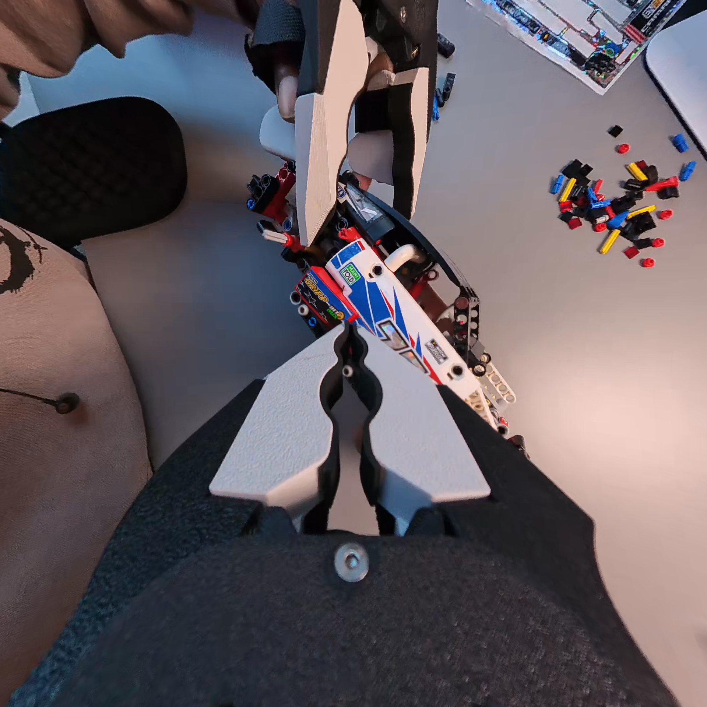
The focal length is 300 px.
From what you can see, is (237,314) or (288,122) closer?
(288,122)

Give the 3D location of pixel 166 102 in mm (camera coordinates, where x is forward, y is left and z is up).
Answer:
(301, 190, 255)

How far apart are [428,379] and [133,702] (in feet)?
0.285

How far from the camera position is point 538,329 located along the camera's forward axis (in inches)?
10.00

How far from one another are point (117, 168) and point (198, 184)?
0.230ft

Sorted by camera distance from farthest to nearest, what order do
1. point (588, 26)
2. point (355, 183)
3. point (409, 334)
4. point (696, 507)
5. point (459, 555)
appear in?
point (588, 26) > point (696, 507) > point (355, 183) > point (409, 334) > point (459, 555)

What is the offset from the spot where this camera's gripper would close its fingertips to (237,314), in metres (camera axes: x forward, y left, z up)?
(0.121, 0.107, 0.021)

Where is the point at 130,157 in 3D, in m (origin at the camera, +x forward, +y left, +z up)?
(0.277, 0.208, 0.183)

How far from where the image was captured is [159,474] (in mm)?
67

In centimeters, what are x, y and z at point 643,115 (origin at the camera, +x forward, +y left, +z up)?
(26.7, -26.1, 21.4)

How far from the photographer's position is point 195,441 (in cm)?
7.5

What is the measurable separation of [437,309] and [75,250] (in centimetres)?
35.4

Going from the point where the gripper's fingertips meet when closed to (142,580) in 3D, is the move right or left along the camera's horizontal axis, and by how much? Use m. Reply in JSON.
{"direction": "left", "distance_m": 0.036}

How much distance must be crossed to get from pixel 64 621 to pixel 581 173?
0.504 m

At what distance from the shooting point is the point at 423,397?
8.9 cm

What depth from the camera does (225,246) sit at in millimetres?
281

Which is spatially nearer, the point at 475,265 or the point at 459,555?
the point at 459,555

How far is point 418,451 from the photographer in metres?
0.073

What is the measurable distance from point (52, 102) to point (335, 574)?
50.4 centimetres

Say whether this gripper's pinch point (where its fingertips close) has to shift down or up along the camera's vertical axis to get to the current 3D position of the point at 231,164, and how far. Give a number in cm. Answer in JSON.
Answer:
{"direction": "up", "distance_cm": 17.1}

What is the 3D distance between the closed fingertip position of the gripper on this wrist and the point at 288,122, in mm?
113

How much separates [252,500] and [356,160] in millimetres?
243

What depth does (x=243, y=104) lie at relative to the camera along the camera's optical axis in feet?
0.969

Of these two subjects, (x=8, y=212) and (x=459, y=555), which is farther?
(x=8, y=212)

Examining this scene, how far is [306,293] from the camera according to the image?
0.161 metres

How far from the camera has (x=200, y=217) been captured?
0.286m

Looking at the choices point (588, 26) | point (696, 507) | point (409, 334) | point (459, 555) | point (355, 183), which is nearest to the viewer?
point (459, 555)
